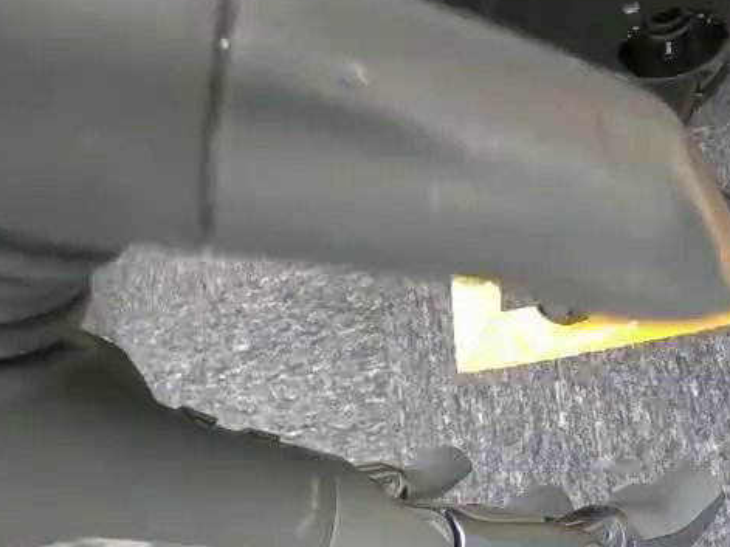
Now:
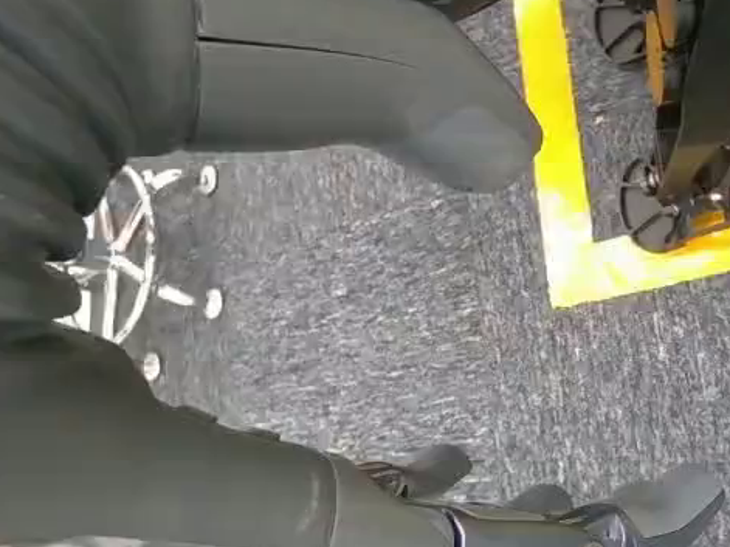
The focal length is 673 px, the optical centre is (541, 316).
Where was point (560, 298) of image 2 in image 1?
[466, 363]
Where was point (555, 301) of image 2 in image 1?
[462, 366]
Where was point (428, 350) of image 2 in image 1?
[330, 410]
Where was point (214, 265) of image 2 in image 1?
[106, 313]
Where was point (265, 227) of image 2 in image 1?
[168, 276]
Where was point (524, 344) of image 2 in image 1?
[428, 407]
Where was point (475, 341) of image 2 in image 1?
[379, 403]
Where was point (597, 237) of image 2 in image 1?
[505, 306]
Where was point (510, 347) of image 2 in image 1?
[414, 410]
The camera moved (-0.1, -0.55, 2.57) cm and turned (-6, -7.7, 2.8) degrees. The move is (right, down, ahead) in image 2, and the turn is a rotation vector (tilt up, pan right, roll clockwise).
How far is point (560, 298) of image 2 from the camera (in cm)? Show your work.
In image 1: (466, 363)
Lens distortion: small
With the camera's turn undone = (466, 363) rotated by (6, 7.7, -2.8) degrees = (558, 294)
Disparity in y = 294 - 298 = -4 px, too small to triangulate
Depth by eye ~ 77.5 cm
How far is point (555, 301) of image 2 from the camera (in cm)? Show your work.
In image 1: (462, 366)
Lens distortion: small
With the camera's turn undone = (462, 366) rotated by (6, 7.7, -2.8) degrees = (554, 297)
Disparity in y = 297 - 301 = -4 px, too small to triangulate
Depth by eye ~ 77.8 cm
